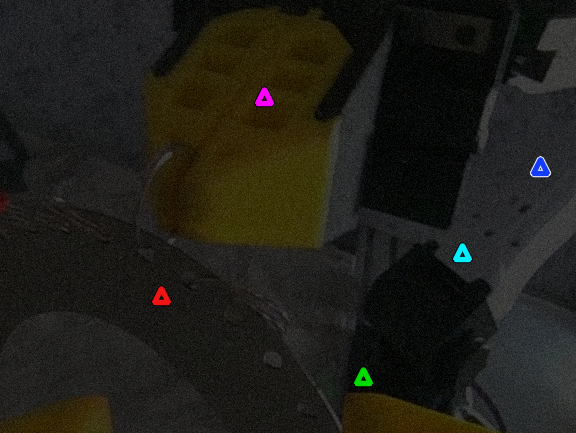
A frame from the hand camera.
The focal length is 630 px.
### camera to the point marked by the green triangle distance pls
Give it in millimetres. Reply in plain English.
504 mm.

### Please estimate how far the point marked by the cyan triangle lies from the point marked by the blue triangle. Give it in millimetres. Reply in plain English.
Around 84 mm, point to point.

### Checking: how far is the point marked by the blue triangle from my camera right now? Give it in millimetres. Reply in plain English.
It's 467 mm away.

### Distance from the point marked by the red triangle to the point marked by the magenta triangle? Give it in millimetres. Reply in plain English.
Best guess: 51 mm.

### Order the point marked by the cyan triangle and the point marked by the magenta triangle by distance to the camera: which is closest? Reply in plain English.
That's the point marked by the magenta triangle.

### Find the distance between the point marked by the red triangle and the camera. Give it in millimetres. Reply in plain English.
It's 140 mm away.

